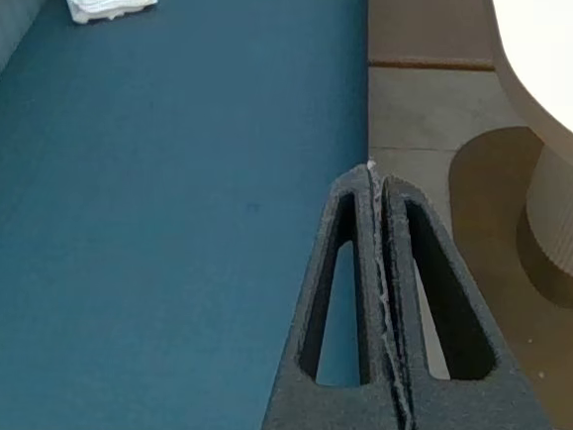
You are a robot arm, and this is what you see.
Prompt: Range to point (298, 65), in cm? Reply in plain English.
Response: The estimated depth of point (298, 65) from the camera is 86.6 cm.

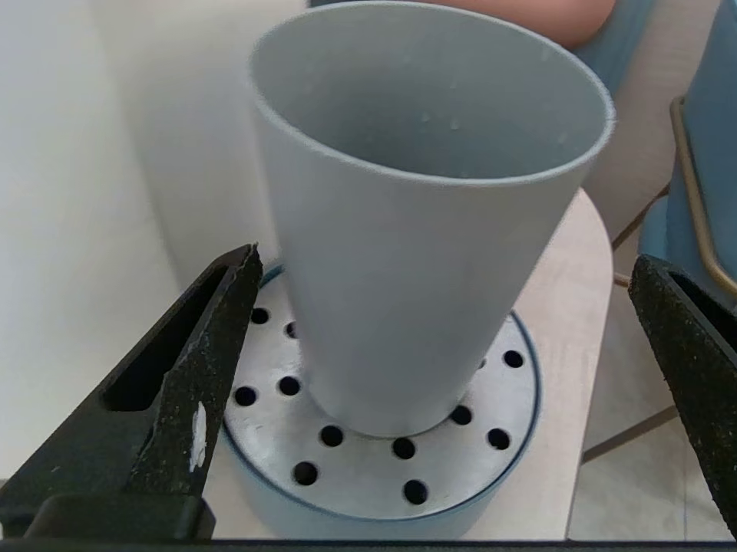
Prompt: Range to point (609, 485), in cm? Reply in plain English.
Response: The estimated depth of point (609, 485) from the camera is 95.0 cm.

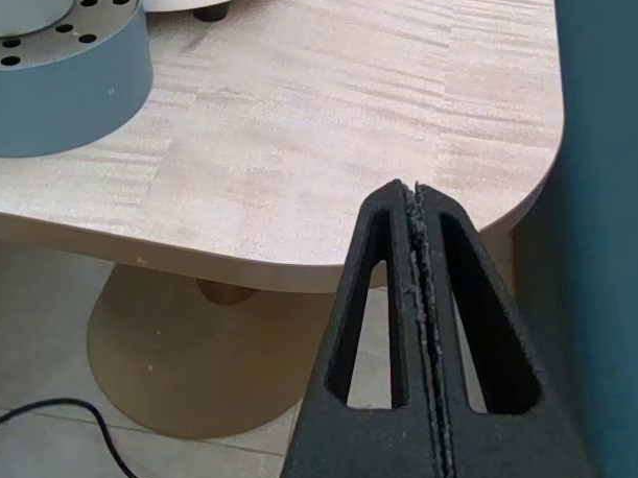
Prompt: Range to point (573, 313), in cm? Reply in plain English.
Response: The estimated depth of point (573, 313) from the camera is 63.9 cm.

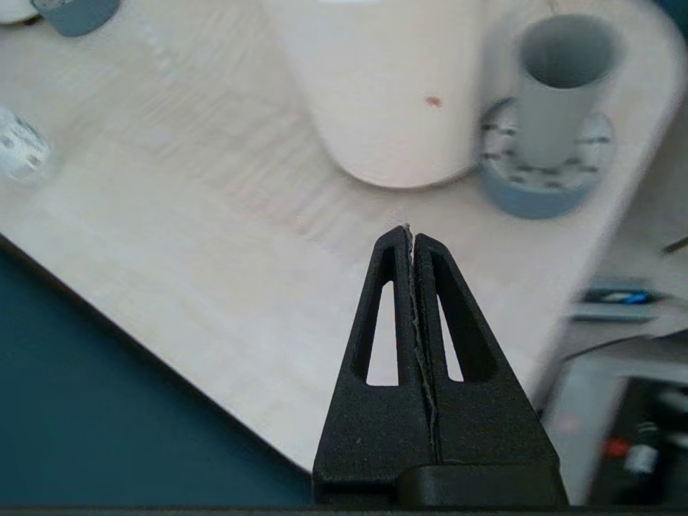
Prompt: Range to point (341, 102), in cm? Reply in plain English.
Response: The estimated depth of point (341, 102) from the camera is 38.9 cm.

